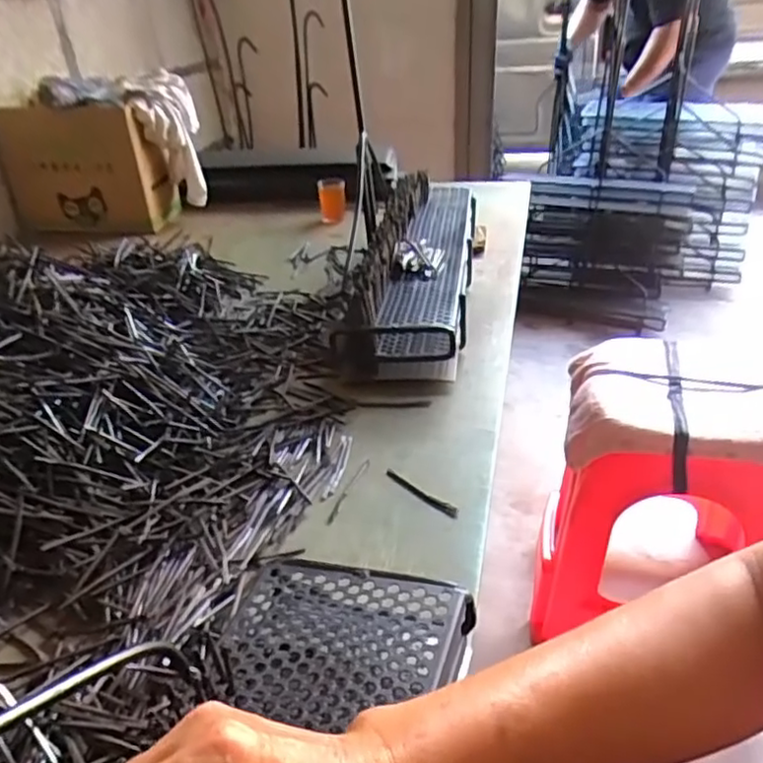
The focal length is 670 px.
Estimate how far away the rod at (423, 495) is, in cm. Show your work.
Endpoints: (385, 473), (458, 515)
Physical span ≈ 8.1 cm
Span in pixels = √((458 − 385)² + (515 − 473)²) = 84 px
Distance from the camera = focal length × physical span / span in pixels = 670 × 8.1 / 84 = 64.6 cm
